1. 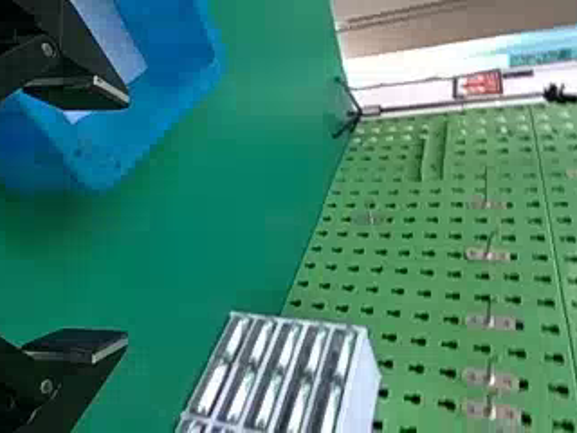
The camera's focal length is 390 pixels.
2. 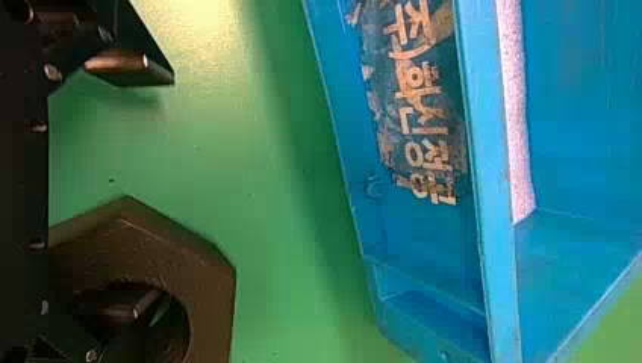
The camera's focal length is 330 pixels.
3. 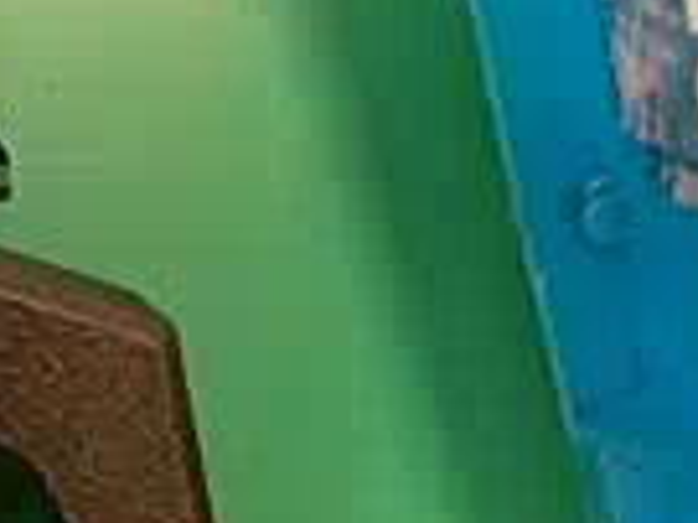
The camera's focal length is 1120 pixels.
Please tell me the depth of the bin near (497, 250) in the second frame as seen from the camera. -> 13.9 centimetres.
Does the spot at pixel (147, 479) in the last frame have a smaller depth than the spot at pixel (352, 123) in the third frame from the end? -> Yes.
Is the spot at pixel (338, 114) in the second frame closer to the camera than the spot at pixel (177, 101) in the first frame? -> Yes.
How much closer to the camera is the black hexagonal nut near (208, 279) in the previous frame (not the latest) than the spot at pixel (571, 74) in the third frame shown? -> 6.3 centimetres.
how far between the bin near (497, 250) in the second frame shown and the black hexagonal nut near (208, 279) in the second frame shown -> 13.0 centimetres.
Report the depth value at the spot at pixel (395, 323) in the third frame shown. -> 22.5 centimetres.
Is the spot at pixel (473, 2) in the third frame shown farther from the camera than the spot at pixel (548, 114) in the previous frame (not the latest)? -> No.
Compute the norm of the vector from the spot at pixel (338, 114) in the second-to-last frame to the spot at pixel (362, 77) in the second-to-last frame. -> 2.5 centimetres.
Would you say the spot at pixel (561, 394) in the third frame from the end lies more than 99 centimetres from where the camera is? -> No.
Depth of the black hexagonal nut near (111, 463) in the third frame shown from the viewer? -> 14.5 centimetres.
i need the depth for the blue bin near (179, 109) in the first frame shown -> 37.4 centimetres.
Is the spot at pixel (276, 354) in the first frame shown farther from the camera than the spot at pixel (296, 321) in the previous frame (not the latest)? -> Yes.
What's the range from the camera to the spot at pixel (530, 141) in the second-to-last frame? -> 30.4 centimetres.
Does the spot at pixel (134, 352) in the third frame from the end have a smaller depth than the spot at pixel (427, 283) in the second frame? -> No.
